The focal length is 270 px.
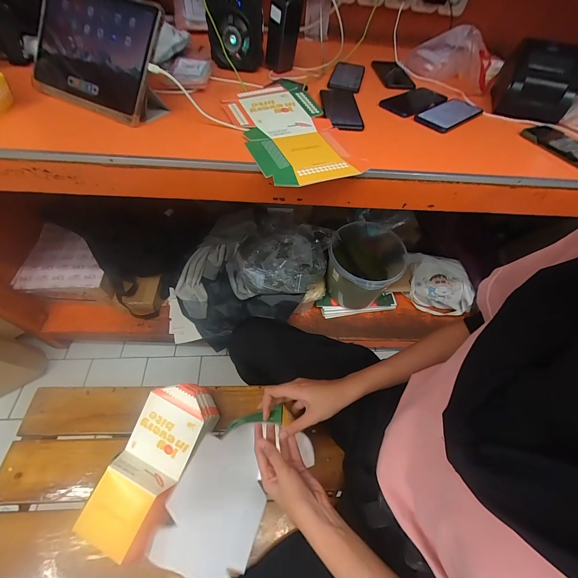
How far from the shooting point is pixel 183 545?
1.052 feet

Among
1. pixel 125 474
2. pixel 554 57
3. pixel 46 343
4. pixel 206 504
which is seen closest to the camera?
pixel 206 504

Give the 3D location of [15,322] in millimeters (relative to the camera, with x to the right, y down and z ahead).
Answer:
(-845, 102, 835)

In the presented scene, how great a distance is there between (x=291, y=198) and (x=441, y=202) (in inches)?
10.40

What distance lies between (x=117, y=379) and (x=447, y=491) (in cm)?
113.2

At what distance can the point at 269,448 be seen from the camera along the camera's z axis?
1.214 feet

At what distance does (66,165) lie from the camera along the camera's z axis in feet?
1.386

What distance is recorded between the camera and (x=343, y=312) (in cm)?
103.3

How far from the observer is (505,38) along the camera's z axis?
85.3 centimetres

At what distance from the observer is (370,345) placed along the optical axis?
3.328ft

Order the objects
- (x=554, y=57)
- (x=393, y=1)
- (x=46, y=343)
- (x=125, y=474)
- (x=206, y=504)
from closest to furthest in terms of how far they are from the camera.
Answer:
(x=206, y=504) < (x=125, y=474) < (x=554, y=57) < (x=393, y=1) < (x=46, y=343)

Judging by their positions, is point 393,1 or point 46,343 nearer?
point 393,1

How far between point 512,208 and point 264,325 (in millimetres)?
539

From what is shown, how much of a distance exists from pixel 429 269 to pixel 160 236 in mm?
983

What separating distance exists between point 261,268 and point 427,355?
0.560 meters

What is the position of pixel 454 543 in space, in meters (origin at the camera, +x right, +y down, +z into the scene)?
(0.118, 0.181, 0.193)

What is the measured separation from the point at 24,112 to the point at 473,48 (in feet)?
3.146

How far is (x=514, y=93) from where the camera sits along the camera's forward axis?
0.568 meters

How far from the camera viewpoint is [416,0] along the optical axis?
76.4cm

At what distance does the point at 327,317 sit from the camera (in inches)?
40.37

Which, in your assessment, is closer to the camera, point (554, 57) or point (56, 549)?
point (56, 549)

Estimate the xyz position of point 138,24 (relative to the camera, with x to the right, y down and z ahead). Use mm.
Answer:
(-245, -430, 439)

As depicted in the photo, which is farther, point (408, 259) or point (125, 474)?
point (408, 259)
